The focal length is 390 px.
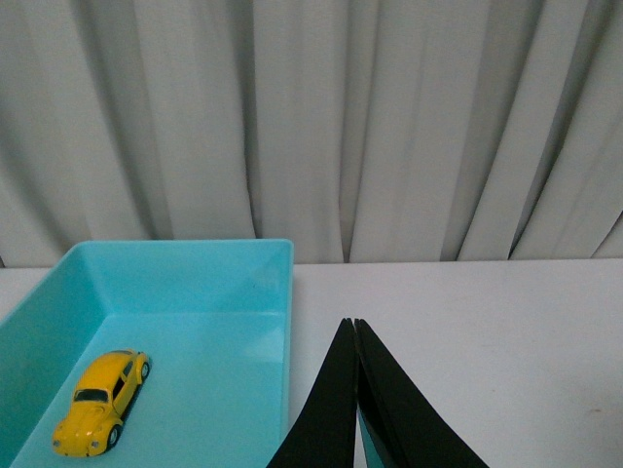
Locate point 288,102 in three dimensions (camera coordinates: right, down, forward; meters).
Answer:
(-0.025, -0.153, 0.435)

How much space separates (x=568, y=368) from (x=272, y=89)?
0.446 meters

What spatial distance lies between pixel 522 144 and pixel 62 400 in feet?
1.896

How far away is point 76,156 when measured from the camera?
458 mm

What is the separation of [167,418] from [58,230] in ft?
1.147

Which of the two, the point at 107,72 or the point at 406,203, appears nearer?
the point at 107,72

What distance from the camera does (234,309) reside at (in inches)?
18.81

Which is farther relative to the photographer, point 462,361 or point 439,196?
point 439,196

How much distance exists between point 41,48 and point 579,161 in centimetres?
63.2

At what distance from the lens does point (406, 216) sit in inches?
21.03

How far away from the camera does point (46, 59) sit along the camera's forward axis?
1.302 feet

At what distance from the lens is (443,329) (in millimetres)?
469

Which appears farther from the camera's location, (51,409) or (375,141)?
(375,141)

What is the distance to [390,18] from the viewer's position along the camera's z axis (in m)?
0.394

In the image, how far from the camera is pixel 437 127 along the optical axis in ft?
1.496

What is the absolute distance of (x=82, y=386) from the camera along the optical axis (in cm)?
33.2

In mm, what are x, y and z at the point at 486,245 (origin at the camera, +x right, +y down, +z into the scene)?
(259, 8, 573)

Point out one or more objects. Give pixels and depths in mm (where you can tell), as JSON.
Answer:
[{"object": "yellow beetle toy", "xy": [102, 402], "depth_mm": 326}, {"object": "turquoise bin", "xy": [196, 283]}]
